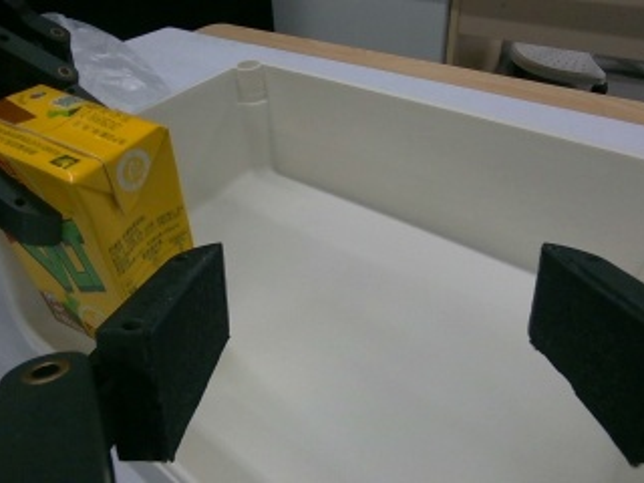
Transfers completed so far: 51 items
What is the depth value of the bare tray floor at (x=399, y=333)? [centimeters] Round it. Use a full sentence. The bare tray floor at (x=399, y=333) has a depth from the camera of 22 cm.
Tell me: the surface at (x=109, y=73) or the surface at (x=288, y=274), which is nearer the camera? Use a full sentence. Comparing the surface at (x=109, y=73) and the surface at (x=288, y=274), the smaller distance from the camera belongs to the surface at (x=288, y=274).
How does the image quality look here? It is a little soft and grainy, with fairly dim indoor lighting.
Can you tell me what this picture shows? Dark gripper fingers reach over an empty off-white tray on a table, with a yellow carton held by another dark gripper at the left.
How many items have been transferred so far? 51 items
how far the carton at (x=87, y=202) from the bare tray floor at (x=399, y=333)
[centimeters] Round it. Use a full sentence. The estimated distance from the bare tray floor at (x=399, y=333) to the carton at (x=87, y=202) is 15 cm.
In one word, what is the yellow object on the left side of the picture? Carton
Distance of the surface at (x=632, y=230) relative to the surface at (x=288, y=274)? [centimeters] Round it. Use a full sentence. The actual distance between the surface at (x=288, y=274) and the surface at (x=632, y=230) is close to 18 cm.
